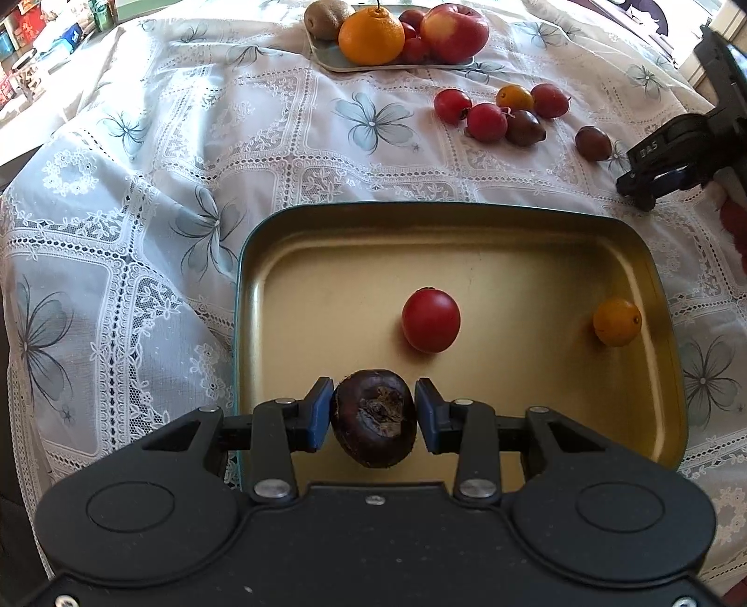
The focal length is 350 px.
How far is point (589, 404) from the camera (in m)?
0.211
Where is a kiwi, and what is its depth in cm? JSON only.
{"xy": [326, 18], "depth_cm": 28.4}
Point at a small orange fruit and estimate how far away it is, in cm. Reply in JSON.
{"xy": [617, 321], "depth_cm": 20.5}
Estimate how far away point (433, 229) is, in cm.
23.4
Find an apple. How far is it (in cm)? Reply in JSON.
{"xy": [455, 33], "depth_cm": 28.1}
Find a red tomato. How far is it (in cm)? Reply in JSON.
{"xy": [430, 320], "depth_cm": 19.1}
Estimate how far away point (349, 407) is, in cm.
13.2
